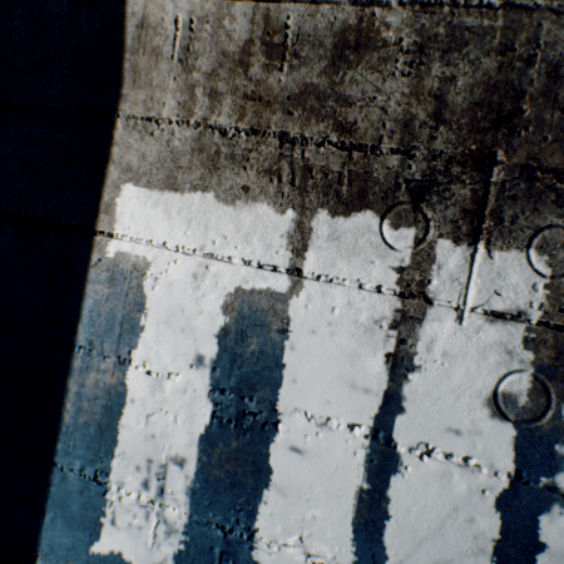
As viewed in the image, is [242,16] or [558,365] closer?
[558,365]

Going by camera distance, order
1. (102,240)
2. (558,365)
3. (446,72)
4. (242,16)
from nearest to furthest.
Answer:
(558,365) < (446,72) < (242,16) < (102,240)

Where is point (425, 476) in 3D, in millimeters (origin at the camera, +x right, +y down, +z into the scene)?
(331, 443, 907)

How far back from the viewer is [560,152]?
0.80m

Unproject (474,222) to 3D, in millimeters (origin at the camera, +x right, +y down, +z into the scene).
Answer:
(437, -136, 858)

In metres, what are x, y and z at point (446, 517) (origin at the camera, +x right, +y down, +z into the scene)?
(0.37, 0.53, 0.89)

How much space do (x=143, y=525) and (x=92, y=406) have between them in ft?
1.14

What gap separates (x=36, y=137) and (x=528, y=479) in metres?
1.58

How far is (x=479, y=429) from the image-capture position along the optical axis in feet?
2.84

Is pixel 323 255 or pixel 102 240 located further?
pixel 102 240

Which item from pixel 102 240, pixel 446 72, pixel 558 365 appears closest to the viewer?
pixel 558 365

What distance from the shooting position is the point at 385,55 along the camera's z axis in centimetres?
91

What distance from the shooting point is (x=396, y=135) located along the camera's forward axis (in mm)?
912

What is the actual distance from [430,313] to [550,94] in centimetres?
55

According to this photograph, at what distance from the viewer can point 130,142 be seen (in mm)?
1157

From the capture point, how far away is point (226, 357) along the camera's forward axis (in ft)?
3.51

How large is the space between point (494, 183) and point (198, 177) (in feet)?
2.43

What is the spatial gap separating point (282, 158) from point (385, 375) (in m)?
0.59

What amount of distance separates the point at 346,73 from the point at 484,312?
656 millimetres

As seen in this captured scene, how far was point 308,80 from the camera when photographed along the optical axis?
0.98m

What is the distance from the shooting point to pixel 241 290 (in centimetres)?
105

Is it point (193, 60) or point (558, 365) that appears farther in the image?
point (193, 60)

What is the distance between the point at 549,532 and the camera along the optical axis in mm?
822
